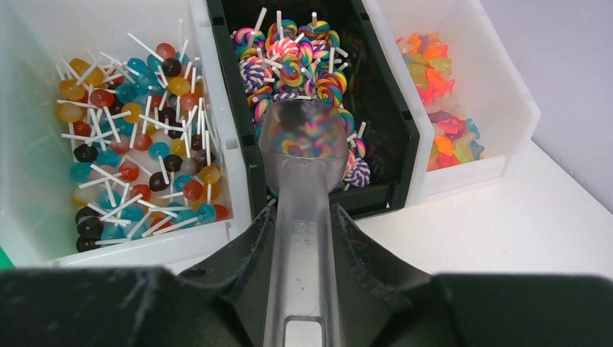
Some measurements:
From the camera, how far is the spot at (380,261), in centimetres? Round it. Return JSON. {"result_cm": 8}
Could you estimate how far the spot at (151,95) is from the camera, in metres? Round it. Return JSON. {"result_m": 0.23}
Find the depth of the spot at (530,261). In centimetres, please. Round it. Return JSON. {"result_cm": 29}
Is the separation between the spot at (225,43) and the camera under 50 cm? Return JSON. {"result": true}
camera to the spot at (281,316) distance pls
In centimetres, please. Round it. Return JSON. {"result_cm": 10}
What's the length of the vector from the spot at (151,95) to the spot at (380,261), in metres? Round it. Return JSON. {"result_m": 0.22}
